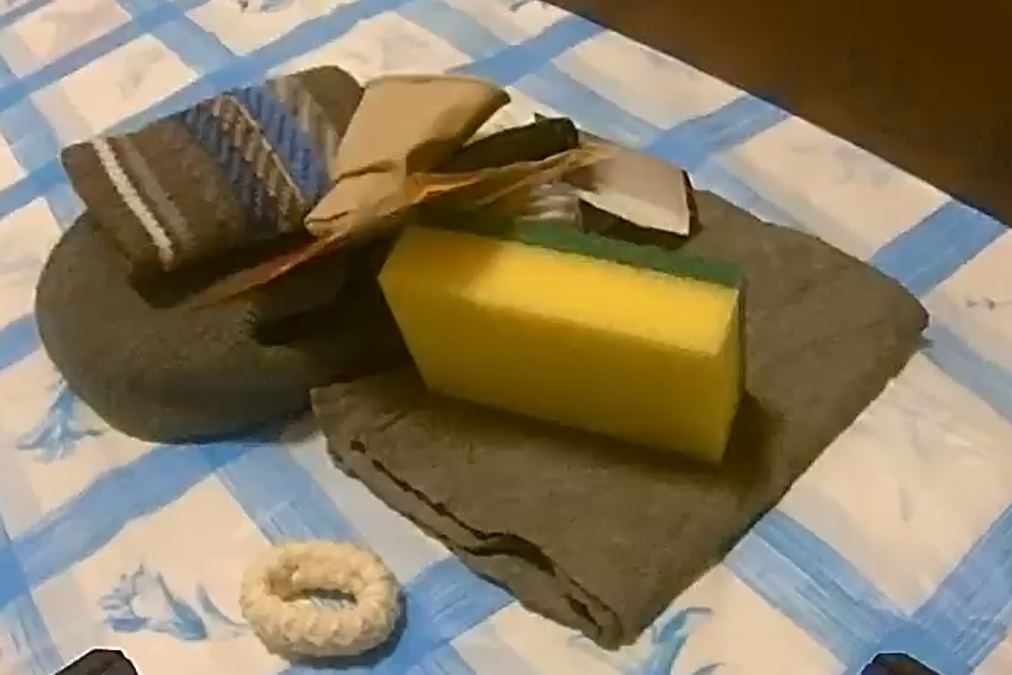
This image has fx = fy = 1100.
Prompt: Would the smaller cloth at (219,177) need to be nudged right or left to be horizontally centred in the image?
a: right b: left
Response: a

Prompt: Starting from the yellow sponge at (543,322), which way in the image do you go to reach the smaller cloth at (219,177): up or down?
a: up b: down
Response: a

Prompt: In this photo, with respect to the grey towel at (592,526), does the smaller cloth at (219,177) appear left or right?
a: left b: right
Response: a

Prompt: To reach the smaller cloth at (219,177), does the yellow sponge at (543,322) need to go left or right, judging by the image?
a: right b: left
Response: b

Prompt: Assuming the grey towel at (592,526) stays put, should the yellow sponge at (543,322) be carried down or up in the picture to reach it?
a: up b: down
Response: b

